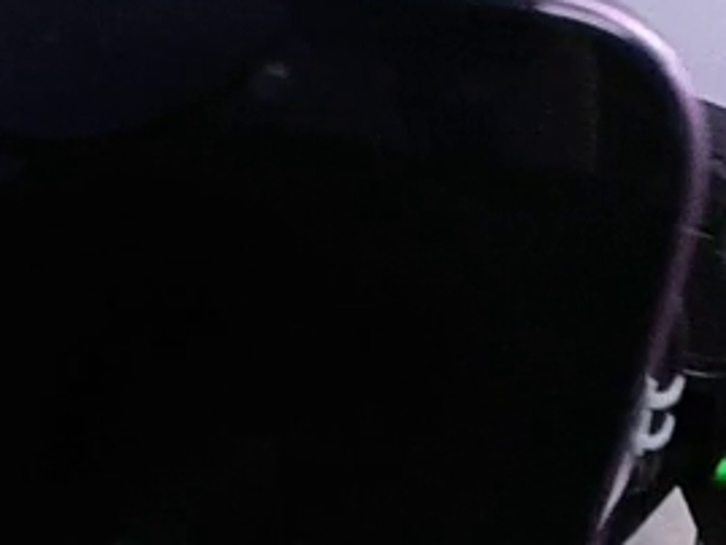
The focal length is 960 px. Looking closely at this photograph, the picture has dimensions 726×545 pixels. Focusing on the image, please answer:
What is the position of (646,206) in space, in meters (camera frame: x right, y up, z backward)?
(0.020, 0.005, -0.065)

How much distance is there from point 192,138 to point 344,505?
33 mm

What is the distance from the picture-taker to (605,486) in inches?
2.94

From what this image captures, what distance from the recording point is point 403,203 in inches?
2.59

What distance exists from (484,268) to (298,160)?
0.01 meters

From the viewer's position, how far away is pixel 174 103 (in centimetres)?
6.4

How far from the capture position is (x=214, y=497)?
0.08 meters

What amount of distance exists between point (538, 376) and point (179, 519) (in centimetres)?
3.3

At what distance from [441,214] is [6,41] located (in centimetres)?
3.2

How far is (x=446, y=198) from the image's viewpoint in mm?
66

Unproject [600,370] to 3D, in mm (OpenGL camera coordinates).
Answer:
(18, -7, -70)

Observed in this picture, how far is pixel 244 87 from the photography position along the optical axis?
6.3cm

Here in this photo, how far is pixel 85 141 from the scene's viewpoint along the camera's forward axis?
65 millimetres

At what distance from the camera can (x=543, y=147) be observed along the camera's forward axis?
0.208ft

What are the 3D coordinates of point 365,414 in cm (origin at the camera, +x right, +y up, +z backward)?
(0.0, -1.1, -7.3)

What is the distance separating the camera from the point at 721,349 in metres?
0.24

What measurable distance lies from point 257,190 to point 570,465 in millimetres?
33
